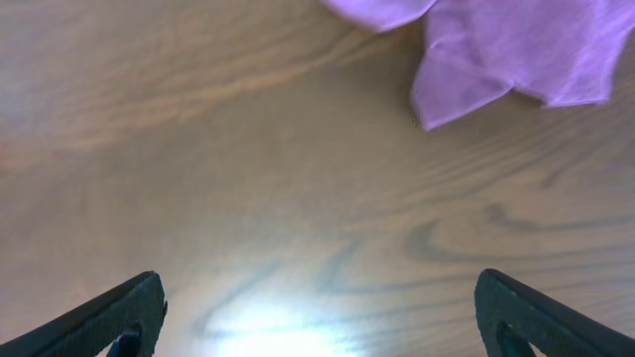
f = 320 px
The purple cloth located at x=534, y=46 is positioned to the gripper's right.
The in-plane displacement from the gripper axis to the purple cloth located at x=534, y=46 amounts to 191 millimetres right and 60 millimetres up.
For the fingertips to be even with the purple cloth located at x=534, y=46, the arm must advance 232 millimetres.
